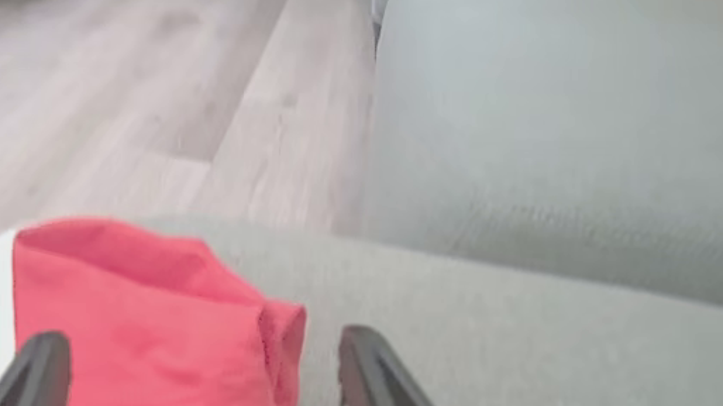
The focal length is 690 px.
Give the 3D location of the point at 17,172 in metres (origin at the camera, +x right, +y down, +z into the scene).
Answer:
(-0.574, -0.059, 1.088)

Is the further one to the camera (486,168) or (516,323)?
(486,168)

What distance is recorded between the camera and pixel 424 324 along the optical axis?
0.342 metres

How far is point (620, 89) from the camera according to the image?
2.338 feet

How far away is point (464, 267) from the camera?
404 millimetres

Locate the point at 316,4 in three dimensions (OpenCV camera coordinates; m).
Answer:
(-0.147, -0.608, 2.236)

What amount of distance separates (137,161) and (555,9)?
2.261 ft

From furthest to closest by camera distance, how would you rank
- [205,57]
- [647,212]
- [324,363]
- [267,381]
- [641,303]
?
1. [205,57]
2. [647,212]
3. [641,303]
4. [324,363]
5. [267,381]

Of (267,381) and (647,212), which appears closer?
(267,381)

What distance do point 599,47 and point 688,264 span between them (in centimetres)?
33.7

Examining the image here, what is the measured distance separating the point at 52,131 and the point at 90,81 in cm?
26.4

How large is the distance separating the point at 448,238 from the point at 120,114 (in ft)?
3.188

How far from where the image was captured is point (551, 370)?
324 millimetres

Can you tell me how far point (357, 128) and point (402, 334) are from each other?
116.4cm

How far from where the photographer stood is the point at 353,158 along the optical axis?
135.4 centimetres

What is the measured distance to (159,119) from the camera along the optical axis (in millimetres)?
1356

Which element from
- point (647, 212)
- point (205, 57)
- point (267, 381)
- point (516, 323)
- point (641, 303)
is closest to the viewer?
point (267, 381)

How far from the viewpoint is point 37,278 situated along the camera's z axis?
0.705ft

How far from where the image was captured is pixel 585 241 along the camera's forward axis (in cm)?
55.0

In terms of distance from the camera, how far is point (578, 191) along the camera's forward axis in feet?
1.870

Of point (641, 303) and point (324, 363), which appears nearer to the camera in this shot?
point (324, 363)

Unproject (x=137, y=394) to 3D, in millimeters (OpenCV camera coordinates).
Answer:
(-66, 57, 195)

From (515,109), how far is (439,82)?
0.122 m
